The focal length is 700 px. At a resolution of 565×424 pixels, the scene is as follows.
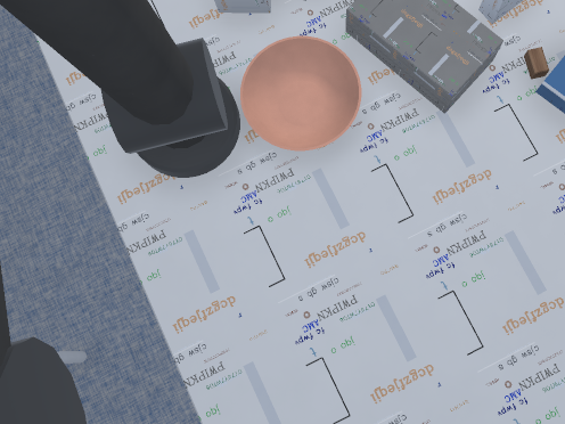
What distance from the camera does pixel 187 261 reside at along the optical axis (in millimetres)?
844

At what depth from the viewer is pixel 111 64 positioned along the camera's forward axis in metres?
0.531

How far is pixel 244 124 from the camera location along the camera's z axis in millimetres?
870

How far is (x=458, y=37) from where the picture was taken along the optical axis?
2.635 feet

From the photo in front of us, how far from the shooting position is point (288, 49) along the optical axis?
853 mm

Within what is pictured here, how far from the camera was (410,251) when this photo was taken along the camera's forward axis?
82.4 centimetres

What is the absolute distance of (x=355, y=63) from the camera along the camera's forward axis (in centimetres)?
87.3
